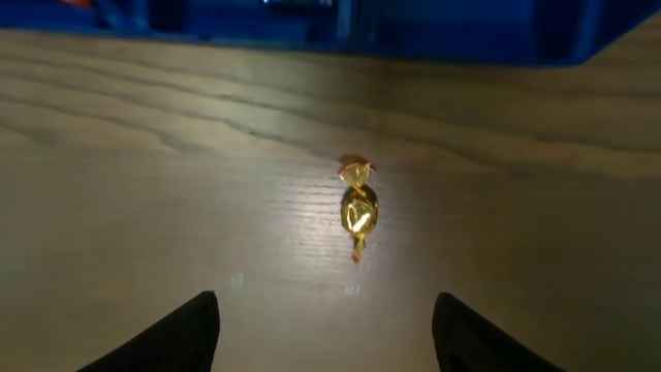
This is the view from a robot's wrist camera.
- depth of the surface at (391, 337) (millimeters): 229
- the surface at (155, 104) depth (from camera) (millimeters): 198
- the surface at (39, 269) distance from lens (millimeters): 225
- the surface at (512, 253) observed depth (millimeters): 213
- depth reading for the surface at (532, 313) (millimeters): 222
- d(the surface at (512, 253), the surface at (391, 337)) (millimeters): 96
